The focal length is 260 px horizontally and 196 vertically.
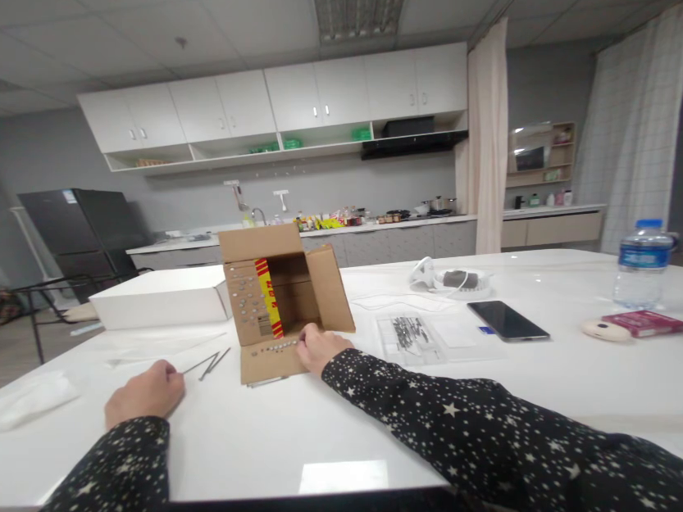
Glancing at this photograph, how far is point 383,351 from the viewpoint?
0.458m

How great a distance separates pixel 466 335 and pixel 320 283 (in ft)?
0.995

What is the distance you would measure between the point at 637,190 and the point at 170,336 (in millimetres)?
3496

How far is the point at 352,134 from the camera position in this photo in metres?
2.334

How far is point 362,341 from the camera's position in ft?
1.638

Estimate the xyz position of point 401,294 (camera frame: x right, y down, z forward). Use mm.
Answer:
(170, 146, 723)

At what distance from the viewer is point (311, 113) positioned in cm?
216.2

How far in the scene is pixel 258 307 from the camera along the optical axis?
0.477m

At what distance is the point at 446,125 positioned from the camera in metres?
2.274

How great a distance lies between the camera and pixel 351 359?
0.368 metres

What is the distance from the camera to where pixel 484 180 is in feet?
6.964

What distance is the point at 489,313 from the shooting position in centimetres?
54.7

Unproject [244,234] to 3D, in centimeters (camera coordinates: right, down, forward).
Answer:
(-17.7, -5.2, 47.3)

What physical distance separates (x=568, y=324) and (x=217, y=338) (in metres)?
0.721

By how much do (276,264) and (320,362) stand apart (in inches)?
12.59

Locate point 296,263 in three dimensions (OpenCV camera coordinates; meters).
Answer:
(-0.109, 0.024, 0.617)
